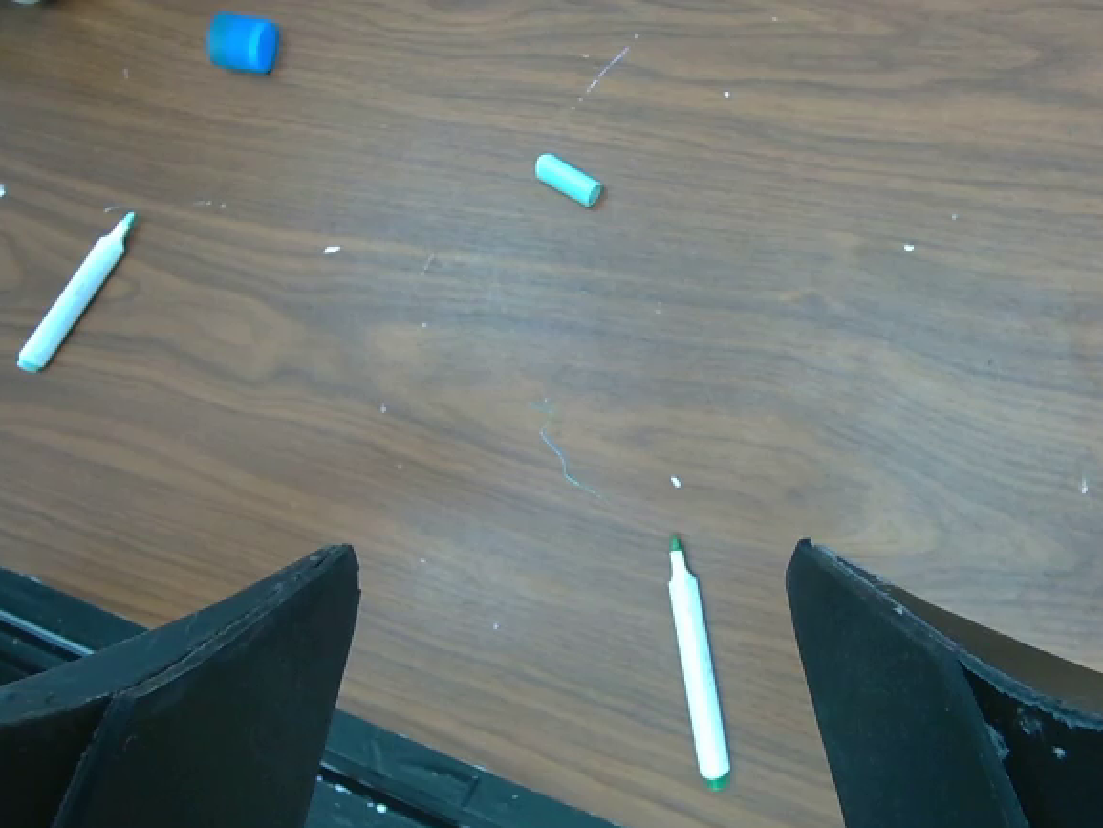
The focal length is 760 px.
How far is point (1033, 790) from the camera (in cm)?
7.0
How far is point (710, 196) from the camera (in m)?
0.336
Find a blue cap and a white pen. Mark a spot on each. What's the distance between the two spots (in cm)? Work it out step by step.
Blue cap: pixel (241, 43), depth ≈ 38.2 cm
White pen: pixel (88, 278), depth ≈ 41.8 cm
Gap across the image ≈ 15.1 cm
Depth gap = 41.8 - 38.2 = 3.6 cm
Straight-line distance = √(gap across the image² + depth gap²) = √(15.1² + 3.6²) = 15.5 cm
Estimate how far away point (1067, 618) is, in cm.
29.9
